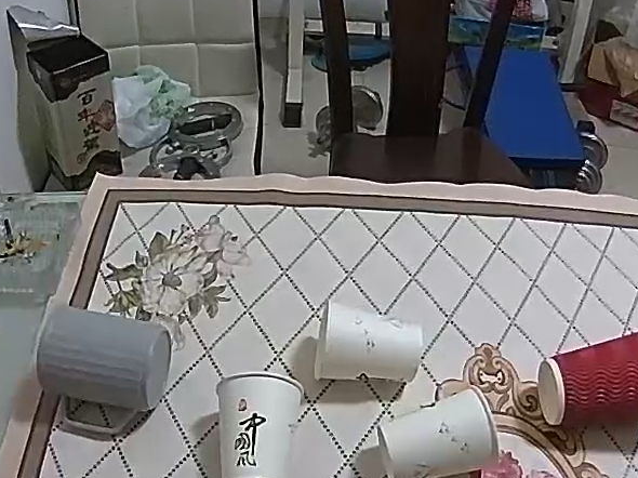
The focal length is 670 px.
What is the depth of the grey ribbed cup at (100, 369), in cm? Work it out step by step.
Real size: about 8.1 cm
Edges: (93, 404), (112, 314)
Apparent size = sqrt((112 - 93)^2 + (404 - 314)^2) = 92 px
Distance = focal length * real size / apparent size = 670 * 8.1 / 92 = 59.0 cm
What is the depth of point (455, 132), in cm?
139.2
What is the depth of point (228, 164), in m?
1.303
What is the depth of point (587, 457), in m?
0.534
